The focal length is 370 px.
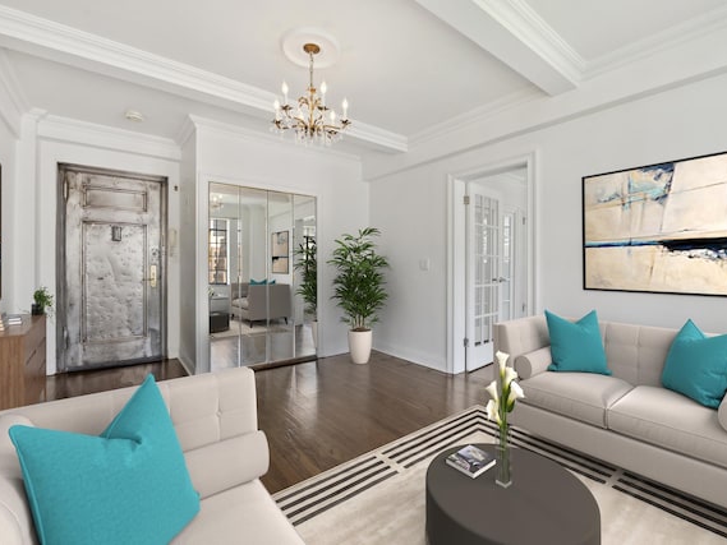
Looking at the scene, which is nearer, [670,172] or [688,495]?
[688,495]

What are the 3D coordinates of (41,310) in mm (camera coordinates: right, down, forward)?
(-3015, 360, 3607)

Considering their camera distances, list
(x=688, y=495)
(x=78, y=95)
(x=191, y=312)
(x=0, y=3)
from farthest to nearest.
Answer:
1. (x=191, y=312)
2. (x=78, y=95)
3. (x=0, y=3)
4. (x=688, y=495)

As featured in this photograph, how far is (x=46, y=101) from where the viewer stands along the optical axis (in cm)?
366

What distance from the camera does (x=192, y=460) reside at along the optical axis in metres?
1.37

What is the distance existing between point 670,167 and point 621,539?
2.42 metres

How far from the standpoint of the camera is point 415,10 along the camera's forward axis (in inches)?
90.5

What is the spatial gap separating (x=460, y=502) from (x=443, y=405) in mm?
1874

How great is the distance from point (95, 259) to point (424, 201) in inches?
157

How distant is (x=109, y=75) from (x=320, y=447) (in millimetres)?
3225

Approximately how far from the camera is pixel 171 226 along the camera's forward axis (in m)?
4.92

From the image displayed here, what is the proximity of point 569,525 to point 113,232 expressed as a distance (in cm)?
518

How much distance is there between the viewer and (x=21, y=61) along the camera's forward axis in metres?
2.94

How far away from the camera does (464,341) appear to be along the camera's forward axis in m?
4.30

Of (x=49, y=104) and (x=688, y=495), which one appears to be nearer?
(x=688, y=495)

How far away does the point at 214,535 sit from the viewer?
1131 mm

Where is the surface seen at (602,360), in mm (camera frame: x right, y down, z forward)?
(1688, 622, 2564)

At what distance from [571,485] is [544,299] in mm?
2129

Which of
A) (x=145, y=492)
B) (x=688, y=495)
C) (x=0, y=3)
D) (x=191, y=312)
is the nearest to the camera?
(x=145, y=492)

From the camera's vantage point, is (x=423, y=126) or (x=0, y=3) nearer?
(x=0, y=3)

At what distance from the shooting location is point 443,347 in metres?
4.32

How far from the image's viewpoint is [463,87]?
3.27m

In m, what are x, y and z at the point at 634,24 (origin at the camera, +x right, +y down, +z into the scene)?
(1.79, -1.64, 2.39)
